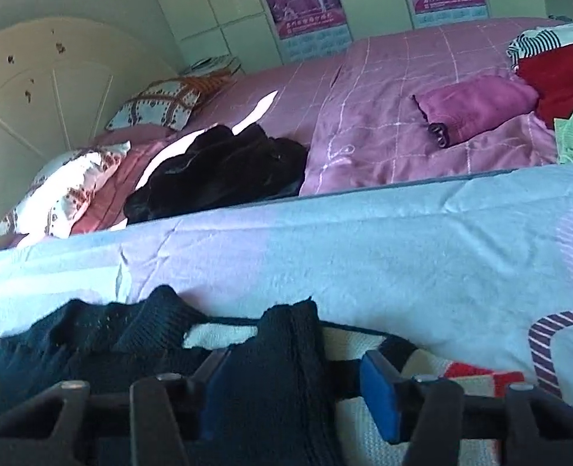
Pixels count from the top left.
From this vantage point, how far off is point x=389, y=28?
Looks like 210.5 centimeters.
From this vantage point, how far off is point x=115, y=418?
Looks like 8.1 centimeters.
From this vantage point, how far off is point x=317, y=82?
Looks like 149.8 centimeters.
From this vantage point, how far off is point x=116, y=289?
Looks like 30.8 centimeters.
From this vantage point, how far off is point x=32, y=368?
Looks like 24.2 centimeters.
